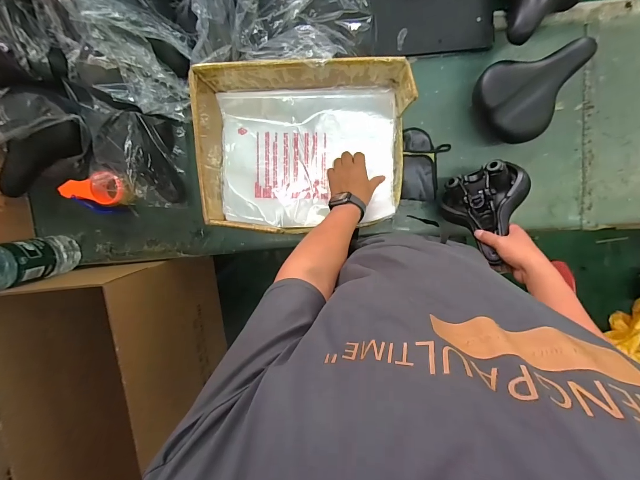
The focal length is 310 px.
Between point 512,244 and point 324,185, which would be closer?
point 512,244

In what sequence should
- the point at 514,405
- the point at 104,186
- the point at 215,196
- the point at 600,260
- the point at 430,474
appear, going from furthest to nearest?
the point at 600,260, the point at 104,186, the point at 215,196, the point at 514,405, the point at 430,474

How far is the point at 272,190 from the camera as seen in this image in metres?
0.731

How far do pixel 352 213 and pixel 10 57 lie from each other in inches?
30.12

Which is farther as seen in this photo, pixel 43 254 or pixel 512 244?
pixel 43 254

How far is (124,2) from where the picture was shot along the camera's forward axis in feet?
1.813

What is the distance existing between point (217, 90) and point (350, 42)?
0.288 meters

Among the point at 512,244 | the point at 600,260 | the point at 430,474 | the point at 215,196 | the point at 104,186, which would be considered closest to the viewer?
the point at 430,474

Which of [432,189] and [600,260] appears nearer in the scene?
[432,189]

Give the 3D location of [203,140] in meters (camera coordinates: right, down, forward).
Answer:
(-0.221, -0.191, 0.588)

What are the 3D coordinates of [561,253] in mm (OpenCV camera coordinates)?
(1170, 67, 1491)

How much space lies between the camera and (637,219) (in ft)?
2.571

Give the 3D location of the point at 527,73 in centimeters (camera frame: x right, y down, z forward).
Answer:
(43.3, -34.7, 64.2)

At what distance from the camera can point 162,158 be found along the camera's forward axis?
732 mm

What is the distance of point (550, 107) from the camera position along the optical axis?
2.141 feet

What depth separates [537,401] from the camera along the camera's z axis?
0.185 m

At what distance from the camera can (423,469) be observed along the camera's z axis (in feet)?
0.523

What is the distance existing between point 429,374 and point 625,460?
0.323ft

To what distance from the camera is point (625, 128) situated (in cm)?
74.4

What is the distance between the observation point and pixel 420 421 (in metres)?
0.180

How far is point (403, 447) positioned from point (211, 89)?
27.25 inches

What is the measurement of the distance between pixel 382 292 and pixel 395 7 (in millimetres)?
737

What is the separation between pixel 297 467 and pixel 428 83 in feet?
2.673
